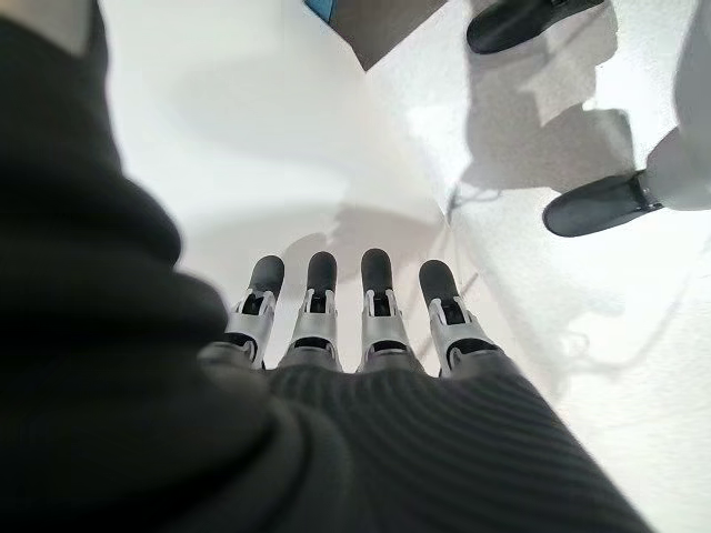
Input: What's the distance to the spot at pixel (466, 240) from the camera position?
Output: 52.8 cm.
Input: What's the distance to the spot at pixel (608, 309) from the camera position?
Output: 44.5 cm.
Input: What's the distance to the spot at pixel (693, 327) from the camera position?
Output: 40.1 cm.
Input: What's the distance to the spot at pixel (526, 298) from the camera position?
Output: 49.2 cm.
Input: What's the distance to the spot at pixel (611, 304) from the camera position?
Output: 44.2 cm.
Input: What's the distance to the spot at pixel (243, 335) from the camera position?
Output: 9.2 cm.
